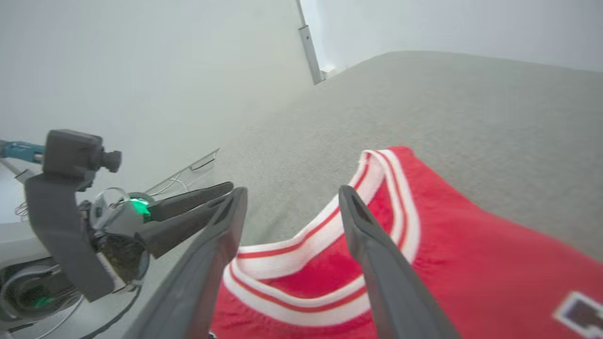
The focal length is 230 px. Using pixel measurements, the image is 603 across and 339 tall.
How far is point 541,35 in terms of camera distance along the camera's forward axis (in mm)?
401
